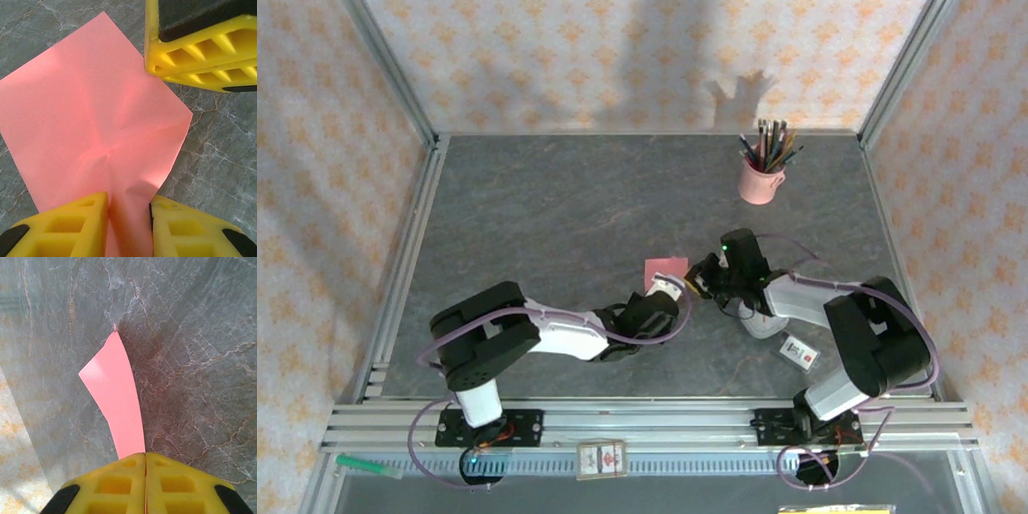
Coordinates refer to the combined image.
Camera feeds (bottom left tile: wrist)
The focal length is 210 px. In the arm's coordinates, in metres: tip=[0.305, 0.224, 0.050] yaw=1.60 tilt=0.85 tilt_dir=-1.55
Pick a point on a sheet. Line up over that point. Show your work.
Sheet: pixel (115, 396)
Going straight down, the gripper lands at: (193, 431)
Offset right in the picture: about -0.071 m
Offset up in the picture: about -0.007 m, ignoring height (the point only appears above the landing spot because of the viewpoint)
Picture right, in the arm's axes = (cos(yaw), sin(yaw)) = (cos(1.60), sin(1.60)) = (-0.029, 1.000)
Picture up, in the arm's axes = (-sin(yaw), cos(yaw)) = (-1.000, -0.029)
Move = offset right * picture right + offset up * picture up = -0.071 * (-0.029, 1.000) + (-0.007) * (-1.000, -0.029) = (0.009, -0.071) m
Target = tip + move = (0.305, 0.224) + (0.009, -0.071) = (0.314, 0.153) m
Length of the move = sqrt(0.009^2 + (-0.071)^2) = 0.072 m
Lined up already (within 0.02 m)? 0.072 >= 0.02, so no
